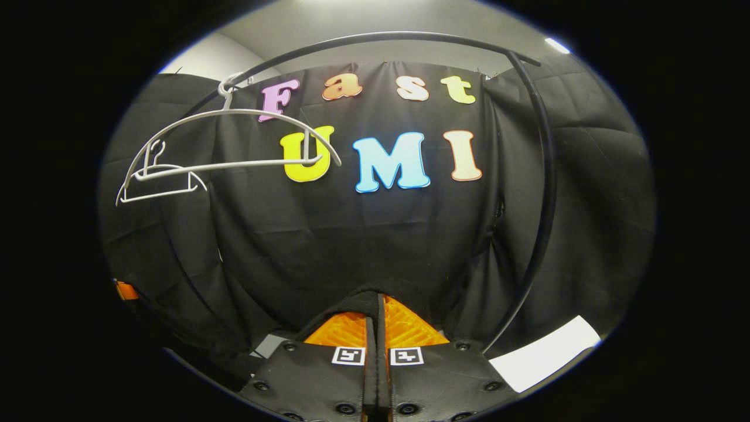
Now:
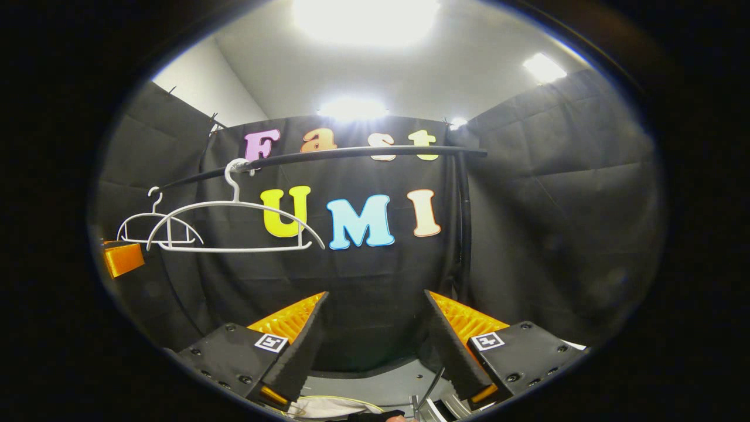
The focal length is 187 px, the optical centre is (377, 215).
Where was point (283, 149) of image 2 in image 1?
[303, 96]
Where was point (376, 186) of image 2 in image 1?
[408, 125]
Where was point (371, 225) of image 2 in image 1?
[404, 165]
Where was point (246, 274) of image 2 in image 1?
[264, 227]
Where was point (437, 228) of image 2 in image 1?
[478, 173]
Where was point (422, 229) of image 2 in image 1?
[461, 172]
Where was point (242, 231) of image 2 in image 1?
[260, 179]
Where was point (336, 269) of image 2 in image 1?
[362, 218]
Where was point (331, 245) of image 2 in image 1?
[358, 187]
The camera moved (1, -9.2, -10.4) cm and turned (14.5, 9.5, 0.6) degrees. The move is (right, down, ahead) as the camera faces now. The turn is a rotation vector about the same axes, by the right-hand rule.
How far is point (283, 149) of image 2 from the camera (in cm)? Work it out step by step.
Match in image 1: (303, 96)
Lens distortion: too large to triangulate
Depth by eye ≈ 102.4 cm
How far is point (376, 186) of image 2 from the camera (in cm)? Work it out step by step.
Match in image 1: (408, 125)
Lens distortion: too large to triangulate
Depth by eye ≈ 103.2 cm
